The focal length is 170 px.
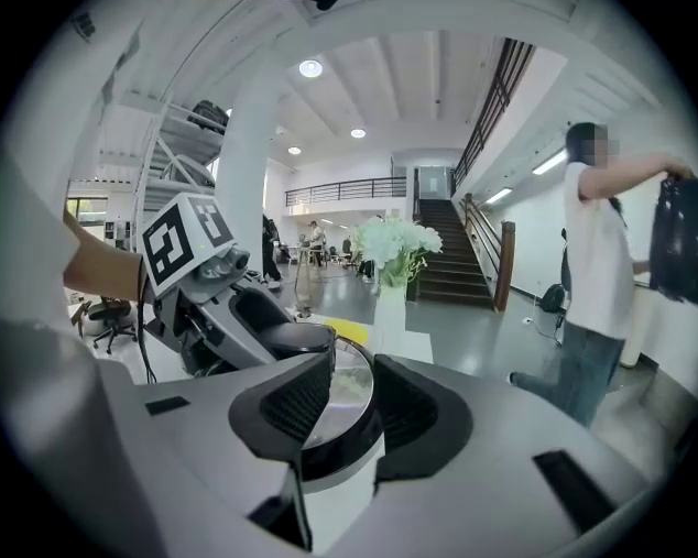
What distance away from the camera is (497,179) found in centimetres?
253.3

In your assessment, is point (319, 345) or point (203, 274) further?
point (319, 345)

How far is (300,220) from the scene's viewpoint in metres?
7.113

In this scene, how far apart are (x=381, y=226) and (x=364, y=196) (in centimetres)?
676.7

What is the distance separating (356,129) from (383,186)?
94.34 inches

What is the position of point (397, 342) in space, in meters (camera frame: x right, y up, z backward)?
(0.108, -0.143, -0.350)

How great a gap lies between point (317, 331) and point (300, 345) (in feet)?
0.106

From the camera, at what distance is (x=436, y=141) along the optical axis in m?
4.717

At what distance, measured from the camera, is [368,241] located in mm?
273

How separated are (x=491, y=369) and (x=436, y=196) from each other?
6.320 meters

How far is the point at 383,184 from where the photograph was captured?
593.4cm

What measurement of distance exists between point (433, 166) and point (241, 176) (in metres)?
6.992

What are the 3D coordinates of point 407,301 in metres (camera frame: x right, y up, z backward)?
(0.903, -0.342, -2.464)

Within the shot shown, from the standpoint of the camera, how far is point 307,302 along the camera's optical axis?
246.9cm

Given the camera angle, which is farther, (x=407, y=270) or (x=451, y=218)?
(x=451, y=218)

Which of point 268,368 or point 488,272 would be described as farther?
point 488,272

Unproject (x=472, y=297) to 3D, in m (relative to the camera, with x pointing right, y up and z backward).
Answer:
(1.898, -0.301, -2.199)

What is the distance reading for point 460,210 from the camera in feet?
13.887

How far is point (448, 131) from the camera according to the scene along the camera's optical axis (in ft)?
14.378

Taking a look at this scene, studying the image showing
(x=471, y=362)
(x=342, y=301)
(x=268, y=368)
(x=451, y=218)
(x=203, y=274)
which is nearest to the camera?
(x=268, y=368)

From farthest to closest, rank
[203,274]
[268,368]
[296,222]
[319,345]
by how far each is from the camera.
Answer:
[296,222]
[319,345]
[203,274]
[268,368]

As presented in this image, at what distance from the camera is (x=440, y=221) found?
412.7 centimetres

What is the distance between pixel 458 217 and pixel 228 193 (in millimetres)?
5353
